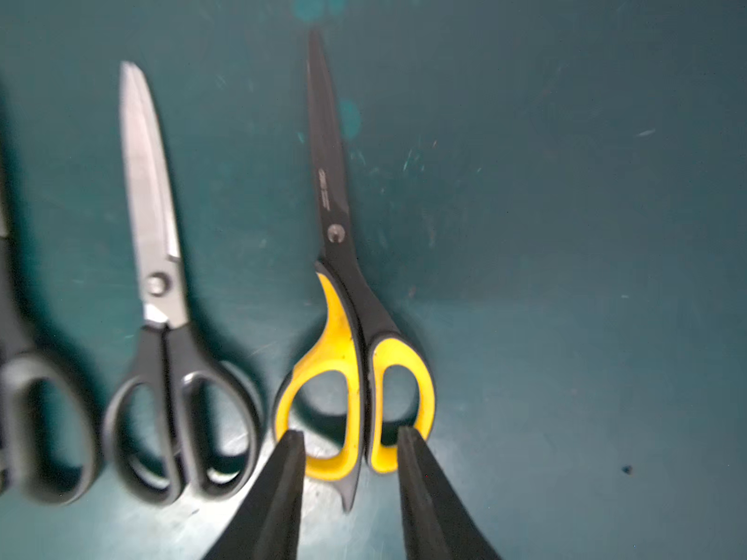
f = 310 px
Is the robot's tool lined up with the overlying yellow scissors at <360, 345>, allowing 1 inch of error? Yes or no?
Yes
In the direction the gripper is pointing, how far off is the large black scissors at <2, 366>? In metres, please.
0.039 metres
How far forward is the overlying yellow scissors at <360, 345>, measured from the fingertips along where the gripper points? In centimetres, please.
4.2 centimetres
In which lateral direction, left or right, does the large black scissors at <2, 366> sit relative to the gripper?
Left
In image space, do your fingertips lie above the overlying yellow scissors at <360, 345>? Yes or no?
No
